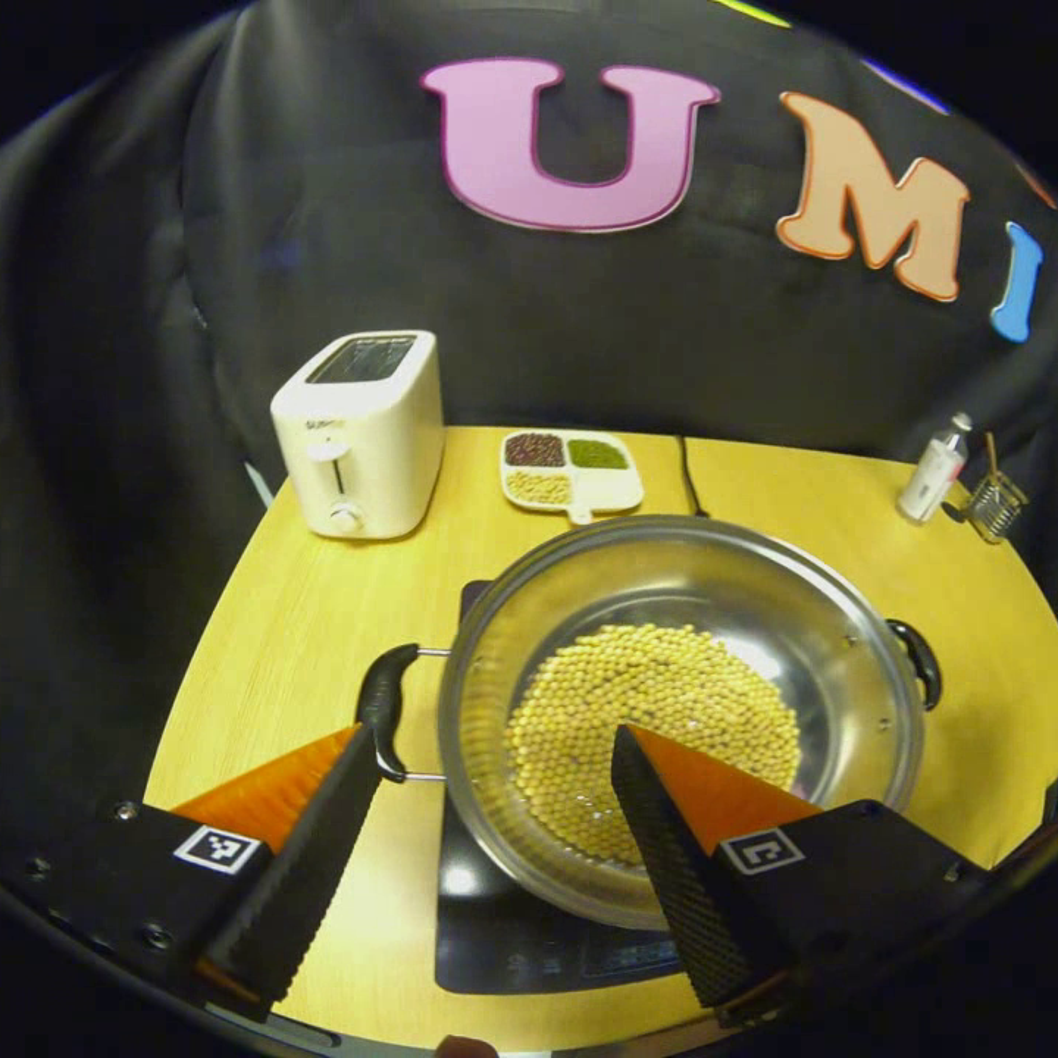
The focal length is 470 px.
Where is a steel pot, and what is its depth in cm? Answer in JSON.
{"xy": [679, 704], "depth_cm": 25.7}
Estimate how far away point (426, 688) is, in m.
0.325
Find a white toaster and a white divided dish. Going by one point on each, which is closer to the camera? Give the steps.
White toaster: pixel (360, 432), depth ~ 35.7 cm
White divided dish: pixel (573, 473), depth ~ 51.2 cm
Depths: 35.7 < 51.2
Answer: white toaster
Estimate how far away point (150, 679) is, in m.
0.499
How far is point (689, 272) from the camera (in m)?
0.421
